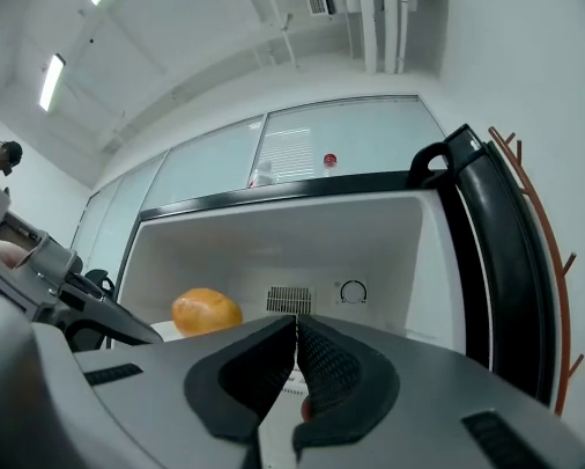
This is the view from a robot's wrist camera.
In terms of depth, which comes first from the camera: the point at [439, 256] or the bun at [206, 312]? point at [439, 256]
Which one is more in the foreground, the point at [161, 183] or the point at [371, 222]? point at [371, 222]
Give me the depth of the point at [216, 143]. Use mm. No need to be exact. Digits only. 1147
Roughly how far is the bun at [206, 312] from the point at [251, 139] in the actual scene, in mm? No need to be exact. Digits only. 1110
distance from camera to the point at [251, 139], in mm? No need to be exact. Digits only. 1029
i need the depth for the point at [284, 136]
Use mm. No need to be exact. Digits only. 949
